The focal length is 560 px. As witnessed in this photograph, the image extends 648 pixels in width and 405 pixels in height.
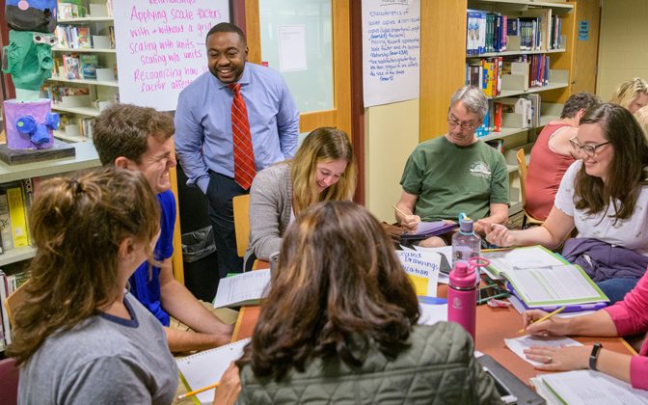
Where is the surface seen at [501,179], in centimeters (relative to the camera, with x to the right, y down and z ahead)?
(88, -11, 279)

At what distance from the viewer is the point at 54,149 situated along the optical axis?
6.83 ft

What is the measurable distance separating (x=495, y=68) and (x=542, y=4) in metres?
0.93

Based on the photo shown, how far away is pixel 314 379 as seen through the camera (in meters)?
0.82

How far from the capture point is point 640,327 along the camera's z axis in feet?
4.96

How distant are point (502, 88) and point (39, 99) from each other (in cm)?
385

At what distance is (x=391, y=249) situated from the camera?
0.95 metres

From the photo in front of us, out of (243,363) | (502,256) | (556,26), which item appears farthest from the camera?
(556,26)

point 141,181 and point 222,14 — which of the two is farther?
point 222,14

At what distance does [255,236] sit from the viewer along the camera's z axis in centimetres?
211

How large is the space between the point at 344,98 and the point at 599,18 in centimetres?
439

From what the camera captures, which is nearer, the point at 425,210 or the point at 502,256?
the point at 502,256

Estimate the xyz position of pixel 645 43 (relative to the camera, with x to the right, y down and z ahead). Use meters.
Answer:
(3.64, -1.79, 6.35)

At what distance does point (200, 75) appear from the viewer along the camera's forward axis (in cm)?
299

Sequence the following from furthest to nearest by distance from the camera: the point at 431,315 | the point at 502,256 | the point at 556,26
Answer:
1. the point at 556,26
2. the point at 502,256
3. the point at 431,315

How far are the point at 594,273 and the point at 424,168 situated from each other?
1.10 metres

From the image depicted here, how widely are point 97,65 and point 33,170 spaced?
1.20 metres

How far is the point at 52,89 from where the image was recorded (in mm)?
3240

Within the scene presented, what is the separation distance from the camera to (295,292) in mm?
870

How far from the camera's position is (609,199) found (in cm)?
202

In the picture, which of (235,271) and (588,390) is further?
(235,271)

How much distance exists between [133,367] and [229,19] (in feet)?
8.32

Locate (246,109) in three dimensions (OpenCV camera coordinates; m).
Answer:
(-0.40, -0.48, 2.87)
